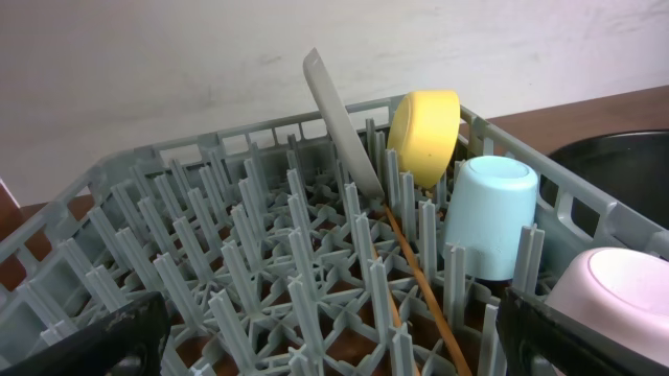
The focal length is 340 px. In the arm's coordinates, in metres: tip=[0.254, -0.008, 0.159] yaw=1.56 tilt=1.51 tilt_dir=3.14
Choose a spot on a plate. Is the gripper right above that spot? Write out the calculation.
Plate: pixel (340, 120)
Spot straight below the gripper: below the image
Offset right in the image ≈ 0.001 m
Offset up in the image ≈ 0.242 m
Image right, in the arm's axes = (cos(yaw), sin(yaw)) = (cos(1.56), sin(1.56)) = (0.011, 1.000)
Image up, in the arm's axes = (-sin(yaw), cos(yaw)) = (-1.000, 0.011)
Move = offset right × image right + offset up × image up = 0.001 × (0.011, 1.000) + 0.242 × (-1.000, 0.011) = (-0.242, 0.004) m
New position = tip + move = (0.254, -0.008) + (-0.242, 0.004) = (0.012, -0.004) m
Length of the move = √((-0.242)² + 0.004²) = 0.242 m
Lined up (within 0.02 m)? 0.242 ≥ 0.02, so no
